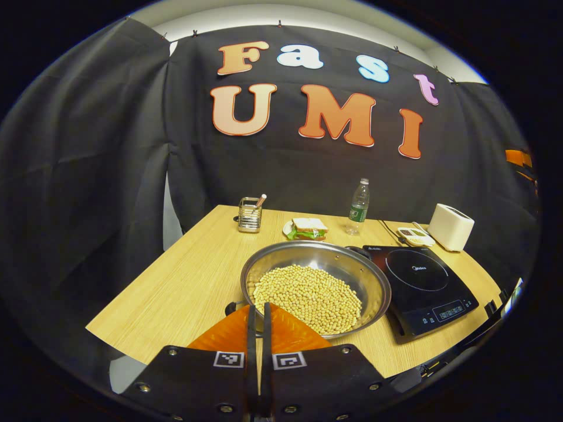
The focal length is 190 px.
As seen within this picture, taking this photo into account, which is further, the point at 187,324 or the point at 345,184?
the point at 345,184

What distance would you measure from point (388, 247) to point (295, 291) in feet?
1.078

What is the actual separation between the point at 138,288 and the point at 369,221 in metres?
0.895

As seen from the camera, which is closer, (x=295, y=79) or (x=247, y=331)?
(x=247, y=331)

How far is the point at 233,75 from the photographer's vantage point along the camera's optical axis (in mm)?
663

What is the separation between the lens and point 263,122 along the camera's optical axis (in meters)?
0.759

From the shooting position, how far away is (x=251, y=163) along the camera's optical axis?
0.840 meters

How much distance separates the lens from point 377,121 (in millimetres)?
714

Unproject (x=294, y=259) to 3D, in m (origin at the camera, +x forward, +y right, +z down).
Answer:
(0.413, 0.031, 0.126)

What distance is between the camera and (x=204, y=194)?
0.964m

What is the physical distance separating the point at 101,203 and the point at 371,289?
89.2cm

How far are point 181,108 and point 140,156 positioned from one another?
0.372 m

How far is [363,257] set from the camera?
1.219 ft

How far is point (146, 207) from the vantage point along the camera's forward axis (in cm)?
69.4

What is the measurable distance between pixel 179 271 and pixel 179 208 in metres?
0.632

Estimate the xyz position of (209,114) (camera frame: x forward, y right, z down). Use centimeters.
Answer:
(75.9, -33.9, -54.6)

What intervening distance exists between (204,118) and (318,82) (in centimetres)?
58.7

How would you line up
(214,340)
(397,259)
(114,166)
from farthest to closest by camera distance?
(114,166)
(397,259)
(214,340)

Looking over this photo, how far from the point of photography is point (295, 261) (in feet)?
1.357

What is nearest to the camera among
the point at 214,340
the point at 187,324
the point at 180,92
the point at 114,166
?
the point at 214,340

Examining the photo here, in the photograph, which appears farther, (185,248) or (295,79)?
(295,79)

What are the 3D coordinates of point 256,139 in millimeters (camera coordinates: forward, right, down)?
(794, -106, -370)

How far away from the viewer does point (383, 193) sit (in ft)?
2.792
